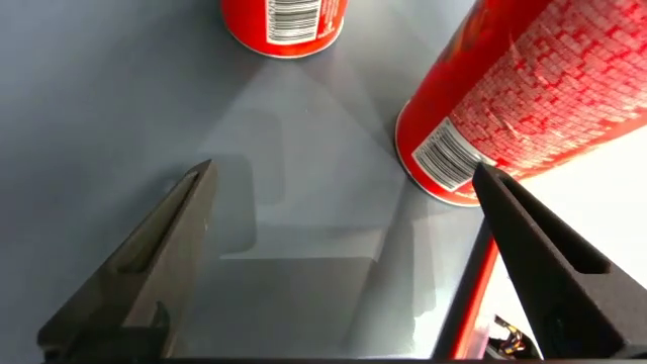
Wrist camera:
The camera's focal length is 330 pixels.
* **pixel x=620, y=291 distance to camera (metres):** 0.075
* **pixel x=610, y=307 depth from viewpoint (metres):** 0.071
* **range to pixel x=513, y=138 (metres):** 0.105
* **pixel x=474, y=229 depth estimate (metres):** 0.156
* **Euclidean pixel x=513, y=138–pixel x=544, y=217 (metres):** 0.026
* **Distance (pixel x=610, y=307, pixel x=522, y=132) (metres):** 0.052
